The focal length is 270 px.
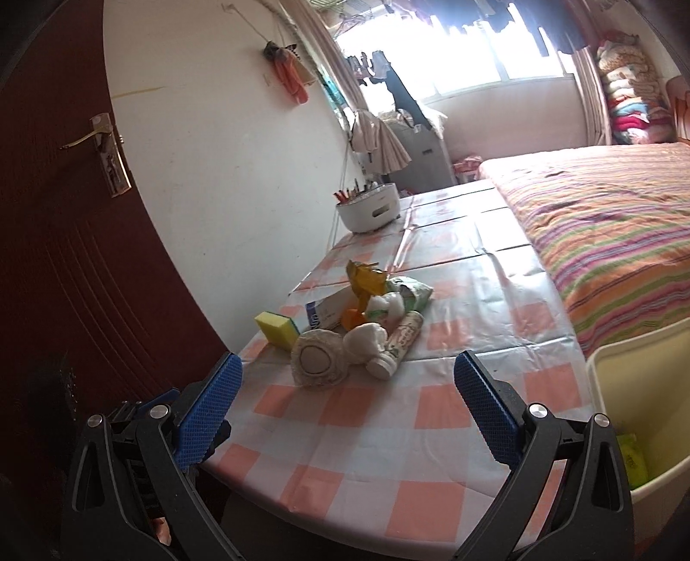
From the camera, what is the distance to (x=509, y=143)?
2.025 meters

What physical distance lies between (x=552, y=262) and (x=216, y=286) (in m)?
0.825

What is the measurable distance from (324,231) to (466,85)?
89.42 inches

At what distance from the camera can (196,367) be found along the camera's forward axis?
467 millimetres

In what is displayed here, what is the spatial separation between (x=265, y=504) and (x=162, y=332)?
1.234ft

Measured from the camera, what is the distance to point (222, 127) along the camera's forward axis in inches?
30.25

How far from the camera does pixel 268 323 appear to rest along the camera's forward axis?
426 mm

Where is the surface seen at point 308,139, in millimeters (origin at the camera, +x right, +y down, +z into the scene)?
(-202, -750, 1238)

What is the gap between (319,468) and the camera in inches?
8.72

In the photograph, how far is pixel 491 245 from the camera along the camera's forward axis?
1.568 feet

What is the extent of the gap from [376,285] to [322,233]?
2.935ft

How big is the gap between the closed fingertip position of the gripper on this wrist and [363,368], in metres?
0.223

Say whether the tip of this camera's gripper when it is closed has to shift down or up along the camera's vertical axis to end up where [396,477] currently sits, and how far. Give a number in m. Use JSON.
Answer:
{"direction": "down", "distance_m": 0.137}

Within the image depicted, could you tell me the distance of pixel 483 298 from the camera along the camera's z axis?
357 mm

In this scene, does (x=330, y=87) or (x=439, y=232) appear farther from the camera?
(x=330, y=87)

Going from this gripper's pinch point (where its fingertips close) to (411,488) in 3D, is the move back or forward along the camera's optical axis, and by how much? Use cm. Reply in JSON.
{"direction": "forward", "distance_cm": 4.2}

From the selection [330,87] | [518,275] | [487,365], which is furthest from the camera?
[330,87]

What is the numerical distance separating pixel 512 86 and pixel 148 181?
298.3 centimetres

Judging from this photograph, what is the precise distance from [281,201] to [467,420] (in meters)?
0.999

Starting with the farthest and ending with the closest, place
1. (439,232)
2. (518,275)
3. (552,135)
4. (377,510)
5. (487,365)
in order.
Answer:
(552,135) → (439,232) → (518,275) → (487,365) → (377,510)

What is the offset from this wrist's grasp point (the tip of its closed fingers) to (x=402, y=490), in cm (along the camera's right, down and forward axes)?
(4.7, 14.2, 4.4)

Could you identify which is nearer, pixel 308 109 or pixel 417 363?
pixel 417 363

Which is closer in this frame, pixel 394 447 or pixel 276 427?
pixel 394 447

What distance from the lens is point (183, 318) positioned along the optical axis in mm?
458

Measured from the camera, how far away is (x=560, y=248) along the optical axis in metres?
0.366

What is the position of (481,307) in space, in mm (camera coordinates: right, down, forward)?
(193, 35, 344)

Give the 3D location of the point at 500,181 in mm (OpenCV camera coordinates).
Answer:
(626, -413, 896)
